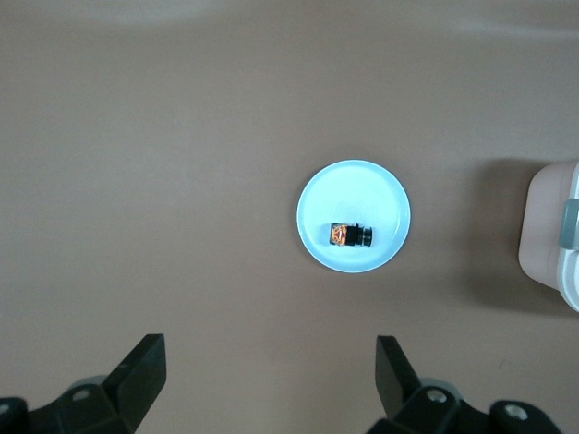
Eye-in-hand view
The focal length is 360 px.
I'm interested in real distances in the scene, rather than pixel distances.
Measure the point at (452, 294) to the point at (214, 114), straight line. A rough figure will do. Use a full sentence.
Measured in 3D, the distance from the point at (452, 294) to the point at (214, 114) is 51cm.
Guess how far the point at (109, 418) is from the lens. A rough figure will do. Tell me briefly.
Measured from the camera, the point at (109, 418) is 9cm away.
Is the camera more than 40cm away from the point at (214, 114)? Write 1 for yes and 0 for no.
1
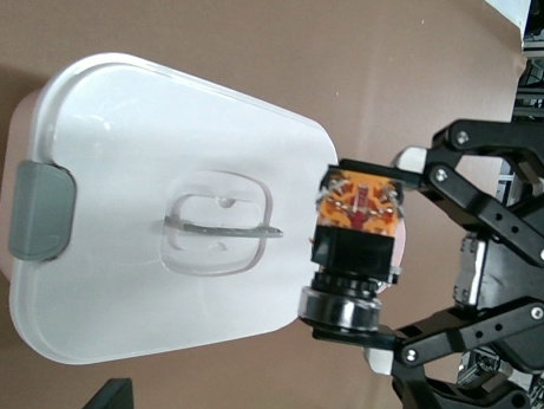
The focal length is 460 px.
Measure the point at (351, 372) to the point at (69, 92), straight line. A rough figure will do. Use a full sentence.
Measured in 3D, the distance from the point at (351, 372) to the point at (69, 92) is 83cm.
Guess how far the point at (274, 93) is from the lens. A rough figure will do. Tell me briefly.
Measured from the camera, the point at (274, 93) is 65cm away.
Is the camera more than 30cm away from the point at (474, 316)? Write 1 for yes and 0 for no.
0
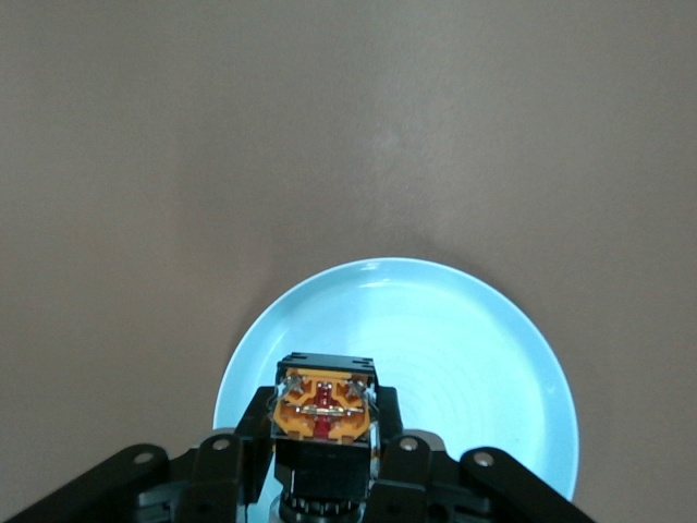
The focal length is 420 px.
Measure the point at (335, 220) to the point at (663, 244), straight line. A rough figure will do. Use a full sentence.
Measured in 3D, the distance from the point at (335, 220) to the point at (663, 244) is 18cm.
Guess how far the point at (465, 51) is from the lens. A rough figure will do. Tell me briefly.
Measured from the camera, the point at (465, 51) is 24cm away.
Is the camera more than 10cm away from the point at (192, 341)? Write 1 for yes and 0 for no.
1
